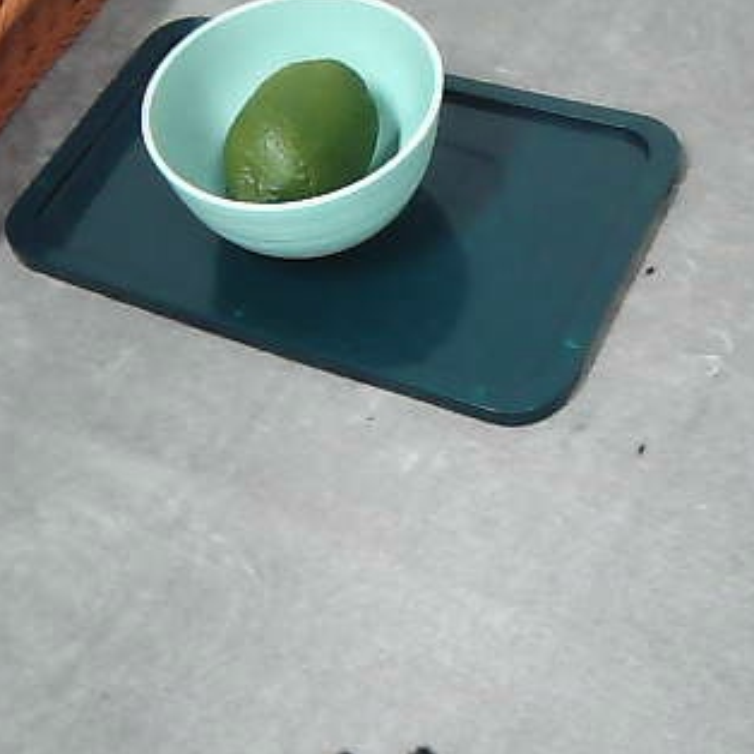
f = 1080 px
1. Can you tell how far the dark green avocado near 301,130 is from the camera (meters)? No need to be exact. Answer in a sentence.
The camera sees the dark green avocado near 301,130 at a depth of 0.41 meters.
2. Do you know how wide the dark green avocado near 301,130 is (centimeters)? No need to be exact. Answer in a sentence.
The width across the dark green avocado near 301,130 works out to 6 centimeters.
